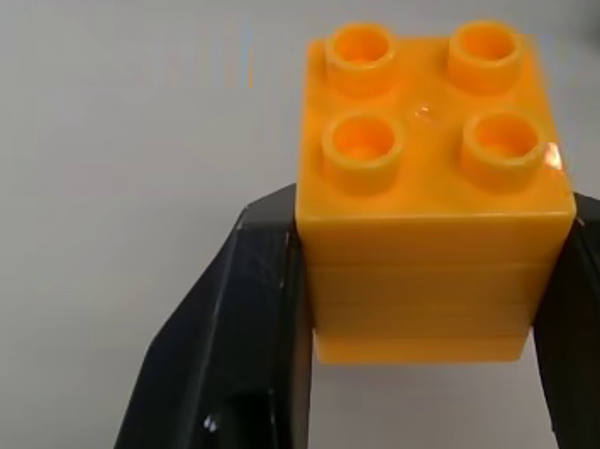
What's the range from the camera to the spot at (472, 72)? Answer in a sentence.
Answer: The spot at (472, 72) is at a depth of 0.082m.
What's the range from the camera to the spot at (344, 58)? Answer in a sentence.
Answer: The spot at (344, 58) is at a depth of 0.091m.
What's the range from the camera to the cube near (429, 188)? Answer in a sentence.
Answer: The cube near (429, 188) is at a depth of 0.076m.
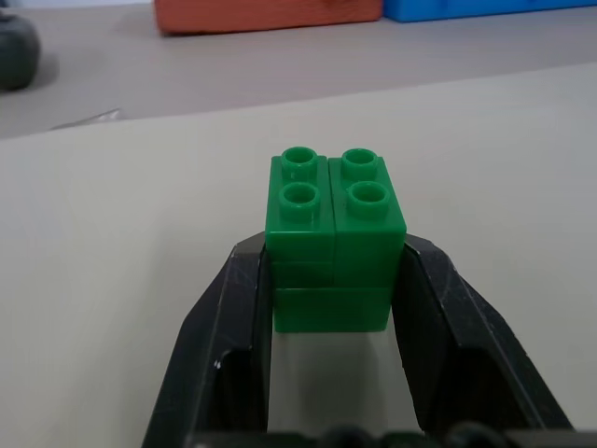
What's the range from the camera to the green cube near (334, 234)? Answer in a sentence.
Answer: The green cube near (334, 234) is at a depth of 0.079m.
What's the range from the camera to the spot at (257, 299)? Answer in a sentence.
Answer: The spot at (257, 299) is at a depth of 0.071m.
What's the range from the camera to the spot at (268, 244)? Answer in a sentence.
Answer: The spot at (268, 244) is at a depth of 0.082m.
